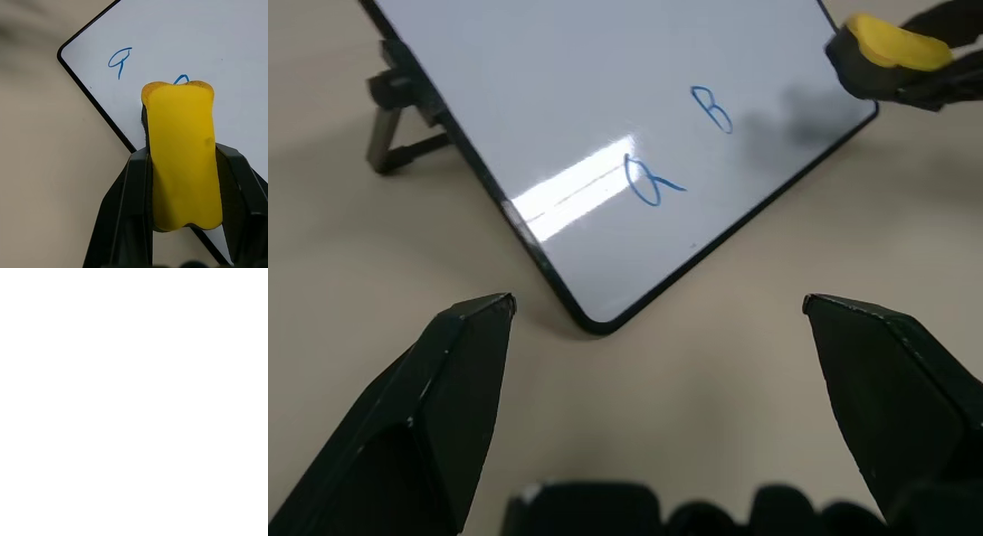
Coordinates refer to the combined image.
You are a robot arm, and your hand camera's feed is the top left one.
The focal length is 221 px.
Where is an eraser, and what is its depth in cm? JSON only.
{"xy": [182, 150], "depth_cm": 8.8}
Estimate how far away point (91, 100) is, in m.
0.197
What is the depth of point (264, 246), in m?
0.063
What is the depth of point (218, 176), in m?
0.089
